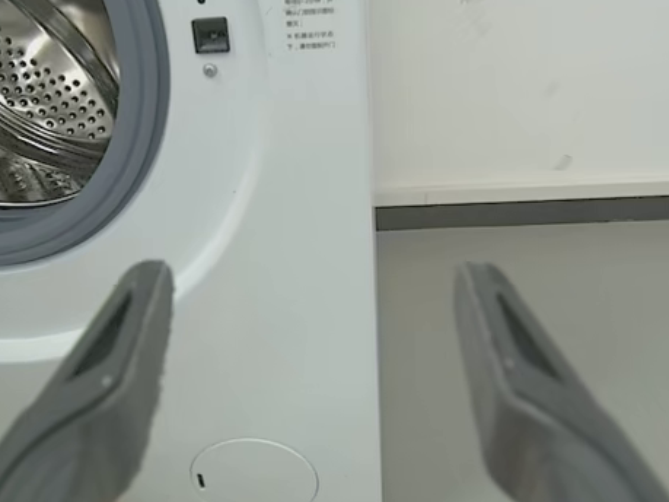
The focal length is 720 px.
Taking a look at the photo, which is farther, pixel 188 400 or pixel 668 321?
pixel 668 321

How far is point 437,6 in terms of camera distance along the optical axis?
979 mm

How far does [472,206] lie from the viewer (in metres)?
1.129

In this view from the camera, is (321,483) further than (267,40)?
Yes

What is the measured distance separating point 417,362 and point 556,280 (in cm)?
25.9

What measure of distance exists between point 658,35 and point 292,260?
2.422 feet

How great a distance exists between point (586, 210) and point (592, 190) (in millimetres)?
41

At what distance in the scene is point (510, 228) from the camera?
115.5 centimetres

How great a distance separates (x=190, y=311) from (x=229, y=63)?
18.8 centimetres

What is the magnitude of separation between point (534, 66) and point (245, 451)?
0.685m

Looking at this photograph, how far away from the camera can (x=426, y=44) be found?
1.007 meters

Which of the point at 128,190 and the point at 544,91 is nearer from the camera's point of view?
the point at 128,190

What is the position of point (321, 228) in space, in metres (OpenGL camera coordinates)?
(-0.011, 0.016, -0.497)

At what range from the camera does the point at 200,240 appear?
1.713 ft

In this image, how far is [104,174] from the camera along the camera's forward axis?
0.500 m

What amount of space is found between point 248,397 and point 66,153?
0.443 m

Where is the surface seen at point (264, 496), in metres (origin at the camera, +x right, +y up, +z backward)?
(-0.065, -0.219, -0.648)

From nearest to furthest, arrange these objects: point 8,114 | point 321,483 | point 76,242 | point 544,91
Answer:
point 76,242
point 321,483
point 8,114
point 544,91

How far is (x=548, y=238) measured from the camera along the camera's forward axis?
44.07 inches

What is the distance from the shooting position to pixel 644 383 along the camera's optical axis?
849 mm

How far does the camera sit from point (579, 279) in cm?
102.8

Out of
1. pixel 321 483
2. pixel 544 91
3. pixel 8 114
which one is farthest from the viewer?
pixel 544 91

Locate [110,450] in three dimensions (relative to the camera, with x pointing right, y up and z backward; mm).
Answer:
(-27, -24, -86)
